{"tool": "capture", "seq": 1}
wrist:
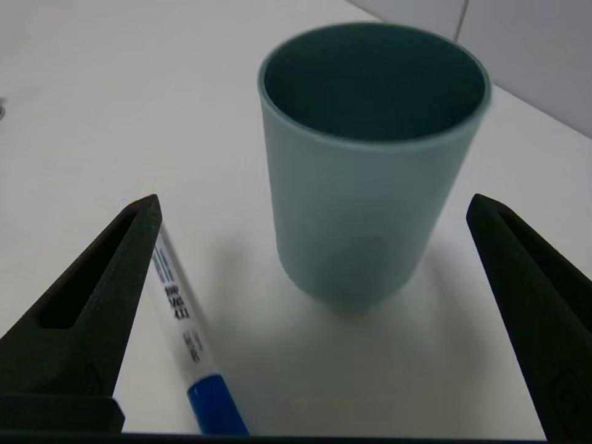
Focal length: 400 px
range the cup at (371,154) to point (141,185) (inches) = 7.1
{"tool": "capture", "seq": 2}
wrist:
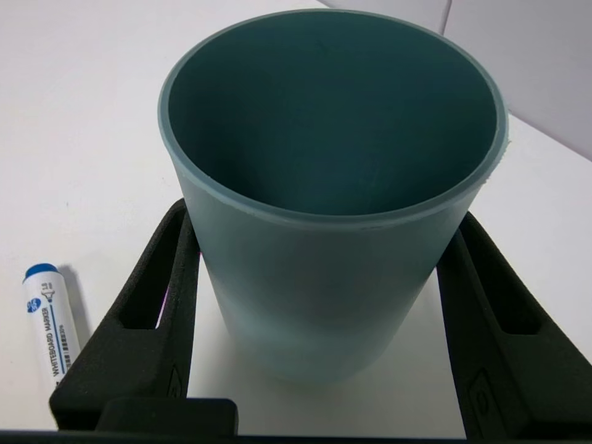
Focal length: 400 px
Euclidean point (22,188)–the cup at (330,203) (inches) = 7.5
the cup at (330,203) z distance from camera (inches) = 6.0
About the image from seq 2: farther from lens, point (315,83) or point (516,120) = point (516,120)
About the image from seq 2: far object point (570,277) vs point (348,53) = point (570,277)
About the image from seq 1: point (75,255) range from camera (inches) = 8.5
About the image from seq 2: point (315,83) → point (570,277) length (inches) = 6.1
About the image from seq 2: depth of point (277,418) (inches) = 5.9
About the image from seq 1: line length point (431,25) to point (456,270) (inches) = 9.2
